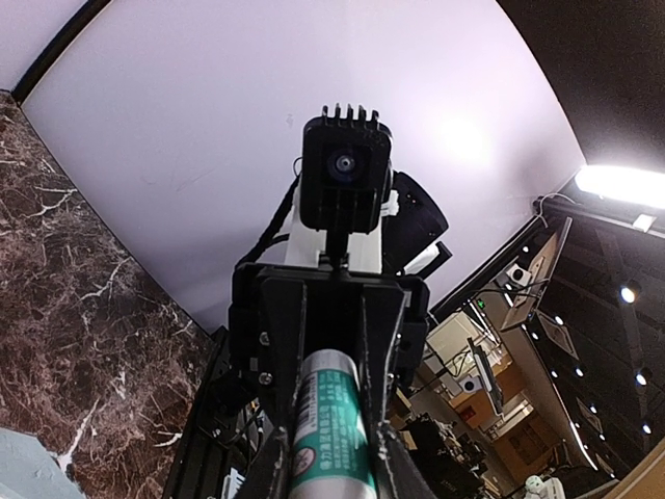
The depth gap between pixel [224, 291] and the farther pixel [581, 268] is 281.7 cm.
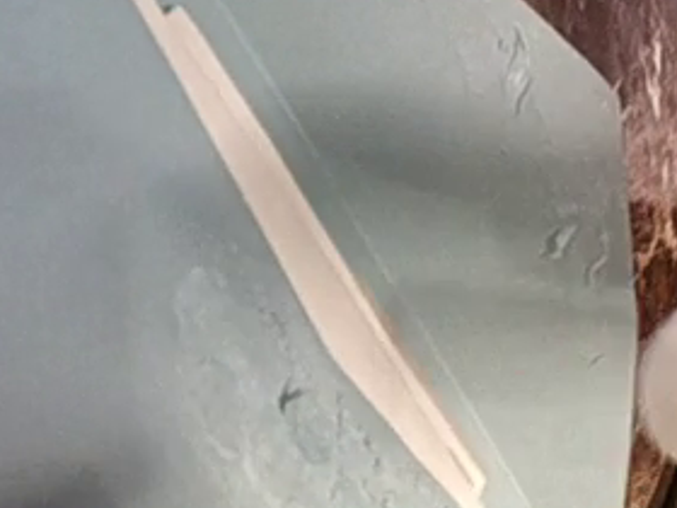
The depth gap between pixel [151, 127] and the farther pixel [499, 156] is 3.9 cm.
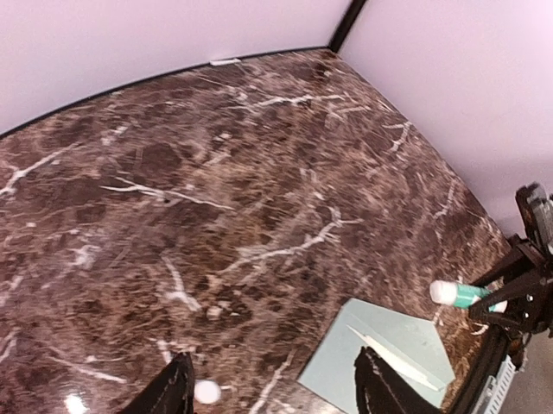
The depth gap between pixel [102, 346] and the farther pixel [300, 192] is 17.6 cm.
